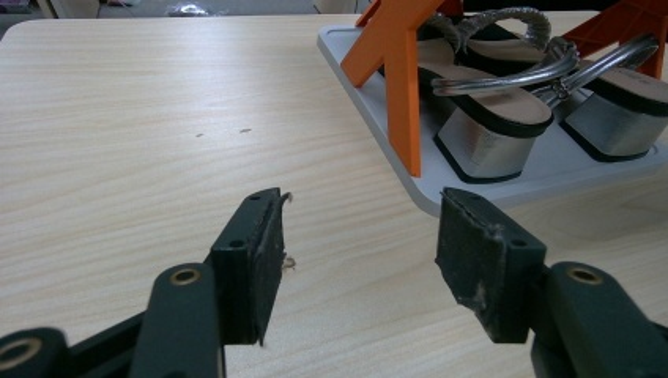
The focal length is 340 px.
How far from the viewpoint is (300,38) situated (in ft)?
1.199

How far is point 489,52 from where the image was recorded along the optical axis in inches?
13.17

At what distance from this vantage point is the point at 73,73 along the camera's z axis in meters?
0.279

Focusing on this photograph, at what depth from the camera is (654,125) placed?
243 millimetres

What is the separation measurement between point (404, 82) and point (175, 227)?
16.4cm

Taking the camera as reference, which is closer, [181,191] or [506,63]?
[181,191]

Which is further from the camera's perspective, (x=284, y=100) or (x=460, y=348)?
(x=284, y=100)

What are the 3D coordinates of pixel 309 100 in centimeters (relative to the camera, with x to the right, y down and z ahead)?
(-2.1, -7.6, 29.2)

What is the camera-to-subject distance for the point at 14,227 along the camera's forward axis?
18.5cm

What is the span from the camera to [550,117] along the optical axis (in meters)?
0.209

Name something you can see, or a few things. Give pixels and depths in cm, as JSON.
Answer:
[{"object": "silver sandals", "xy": [504, 118], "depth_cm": 20.1}]

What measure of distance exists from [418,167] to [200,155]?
0.487ft

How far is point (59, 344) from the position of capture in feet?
0.176

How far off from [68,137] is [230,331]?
0.234 m

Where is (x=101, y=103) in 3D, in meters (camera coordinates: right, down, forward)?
(-0.177, -0.066, 0.259)

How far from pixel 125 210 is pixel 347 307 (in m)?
0.140

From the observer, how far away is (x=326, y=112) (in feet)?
0.929

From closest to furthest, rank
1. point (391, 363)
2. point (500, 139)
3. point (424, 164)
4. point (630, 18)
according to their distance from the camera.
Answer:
point (391, 363)
point (500, 139)
point (424, 164)
point (630, 18)
